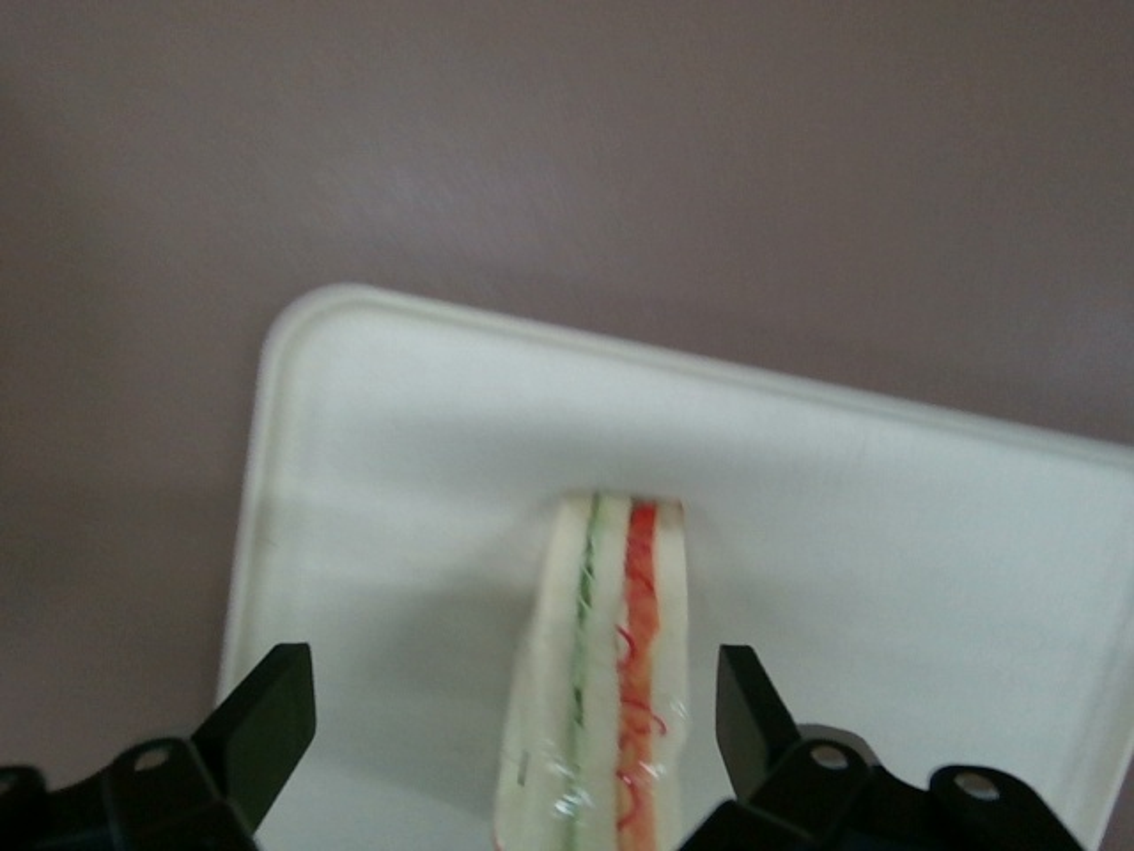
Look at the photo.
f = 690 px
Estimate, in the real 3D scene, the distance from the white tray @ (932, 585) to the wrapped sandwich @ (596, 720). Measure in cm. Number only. 17
